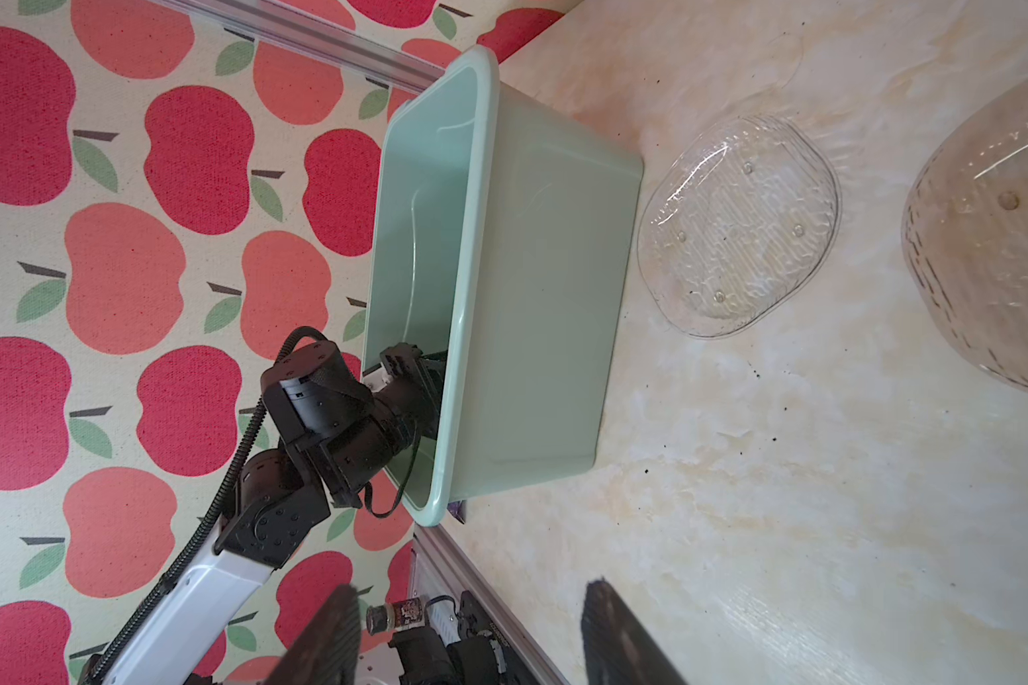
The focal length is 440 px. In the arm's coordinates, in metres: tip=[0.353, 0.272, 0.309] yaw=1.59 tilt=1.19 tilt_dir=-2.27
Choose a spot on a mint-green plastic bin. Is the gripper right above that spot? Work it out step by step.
Mint-green plastic bin: pixel (508, 196)
Going straight down, the gripper lands at: (956, 506)
Gap right in the image ~ -0.168 m
Gap up in the image ~ 0.206 m
Image right, in the arm's axes = (cos(yaw), sin(yaw)) = (cos(1.59), sin(1.59)) = (-0.019, 1.000)
Image up, in the arm's axes = (-sin(yaw), cos(yaw)) = (-1.000, -0.019)
Move = gap right * image right + gap up * image up = -0.168 * (-0.019, 1.000) + 0.206 * (-1.000, -0.019) = (-0.203, -0.172) m
Target = tip + move = (0.353, 0.272) + (-0.203, -0.172) = (0.150, 0.100) m
Length of the move = sqrt((-0.203)**2 + (-0.172)**2) = 0.266 m
Lined up (within 0.02 m)? 0.266 >= 0.02, so no
